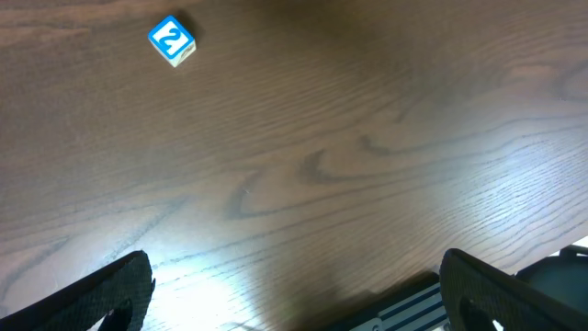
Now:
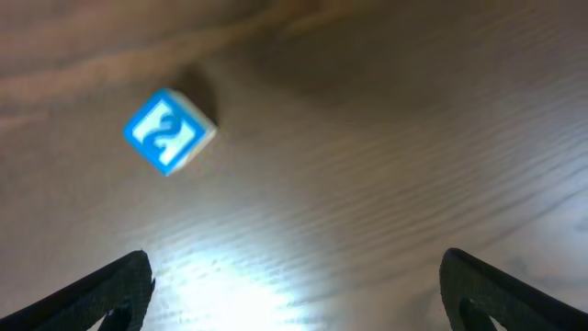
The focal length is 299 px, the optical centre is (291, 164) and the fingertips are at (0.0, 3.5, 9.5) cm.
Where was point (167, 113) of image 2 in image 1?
[173, 27]
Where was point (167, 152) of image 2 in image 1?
[172, 48]
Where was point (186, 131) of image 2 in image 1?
[183, 38]
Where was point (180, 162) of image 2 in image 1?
[178, 56]
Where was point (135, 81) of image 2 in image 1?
[148, 16]
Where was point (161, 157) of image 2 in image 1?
[168, 51]
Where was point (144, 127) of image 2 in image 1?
[159, 33]
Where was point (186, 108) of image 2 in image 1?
[182, 26]
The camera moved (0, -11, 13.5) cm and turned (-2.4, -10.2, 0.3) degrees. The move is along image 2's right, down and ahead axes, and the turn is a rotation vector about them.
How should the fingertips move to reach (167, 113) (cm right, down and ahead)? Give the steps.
Match in image 1: (173, 27)
Lens distortion: small
Corrected for the turn = (173, 27) rotated by (2.4, 10.2, -0.3) degrees = (229, 20)
Shift in y = 20 - 113 = -93 px
Pixels from centre = 20 - 164 = -144 px
Depth = (focal length * move down - pixels from centre * move ahead) / shift = (299 * (-11) - (-144) * 13.5) / (-93) = (-3289 - (-1944)) / (-93) = -1345 / (-93) = 14.5 cm
Right of the camera = (x - centre x) * depth / focal length = (167 - 291) * 14.5 / 299 = -6.0 cm
Down from the camera = (y - centre y) * depth / focal length = (113 - 164) * 14.5 / 299 = -2.5 cm
Offset = (right, down, depth) - fingertips = (-6.0, -2.5, 14.5) - (0.0, 3.5, 9.5) = (-6.0, -6.0, 5.0) cm
Between the fingers? no
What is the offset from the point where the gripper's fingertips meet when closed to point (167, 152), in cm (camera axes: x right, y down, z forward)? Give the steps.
Match in image 1: (172, 48)
Lens distortion: small
Corrected for the turn = (172, 48) rotated by (2.4, 10.2, -0.3) degrees = (228, 40)
Shift in y = 40 - 152 = -112 px
Pixels from centre = 40 - 164 = -124 px
Depth = (focal length * move down - pixels from centre * move ahead) / shift = (299 * (-11) - (-124) * 13.5) / (-112) = (-3289 - (-1674)) / (-112) = -1615 / (-112) = 14.4 cm
Right of the camera = (x - centre x) * depth / focal length = (167 - 291) * 14.4 / 299 = -6.0 cm
Down from the camera = (y - centre y) * depth / focal length = (152 - 164) * 14.4 / 299 = -0.6 cm
Offset = (right, down, depth) - fingertips = (-6.0, -0.6, 14.4) - (0.0, 3.5, 9.5) = (-6.0, -4.1, 4.9) cm
Between the fingers? no
